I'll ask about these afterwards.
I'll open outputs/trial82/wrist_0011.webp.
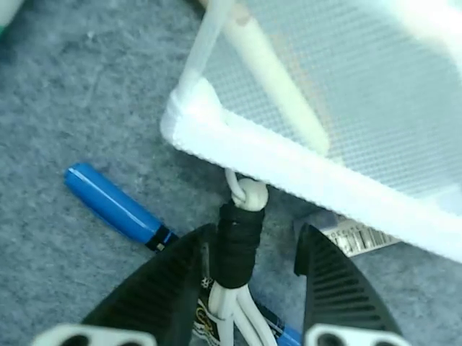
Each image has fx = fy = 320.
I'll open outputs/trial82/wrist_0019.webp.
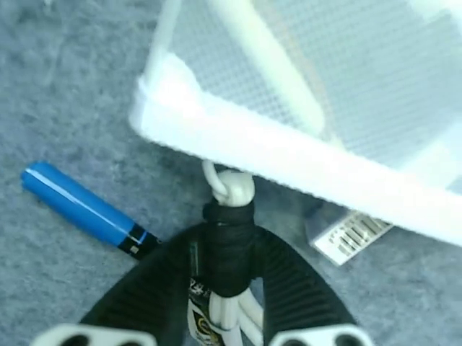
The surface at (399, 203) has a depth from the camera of 80mm.
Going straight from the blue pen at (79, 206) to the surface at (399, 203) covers 101mm.
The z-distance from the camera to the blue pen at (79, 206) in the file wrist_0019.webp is 114mm.
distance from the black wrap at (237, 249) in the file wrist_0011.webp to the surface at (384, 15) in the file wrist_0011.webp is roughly 88mm
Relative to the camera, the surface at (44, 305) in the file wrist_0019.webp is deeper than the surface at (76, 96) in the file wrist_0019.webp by 38mm.
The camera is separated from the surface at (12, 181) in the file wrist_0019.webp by 120mm.
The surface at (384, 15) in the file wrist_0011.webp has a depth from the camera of 100mm.
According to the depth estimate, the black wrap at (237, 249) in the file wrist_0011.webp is 111mm from the camera.
